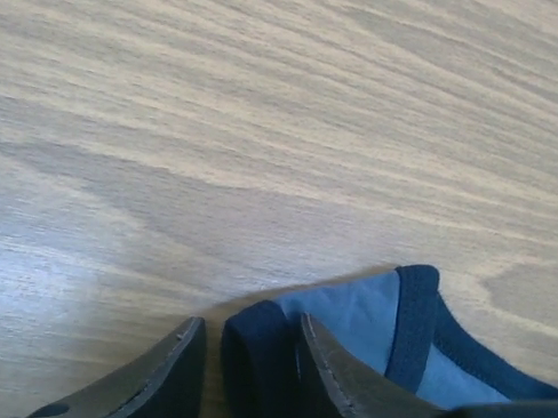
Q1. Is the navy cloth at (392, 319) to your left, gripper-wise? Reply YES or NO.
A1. NO.

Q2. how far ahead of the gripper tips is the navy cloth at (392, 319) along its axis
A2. The navy cloth at (392, 319): 13 mm.

